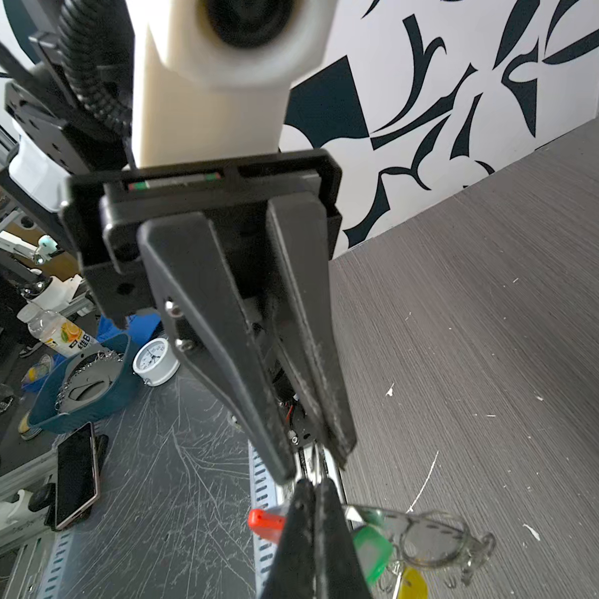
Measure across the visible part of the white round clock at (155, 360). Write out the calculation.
True size ≈ 9.1 cm
Edges: (142, 346), (170, 377)
Size in pixels = sqrt((170 - 142)^2 + (377 - 346)^2) = 42 px
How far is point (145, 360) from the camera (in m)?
0.68
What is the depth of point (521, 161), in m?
0.65
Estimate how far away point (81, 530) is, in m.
0.55
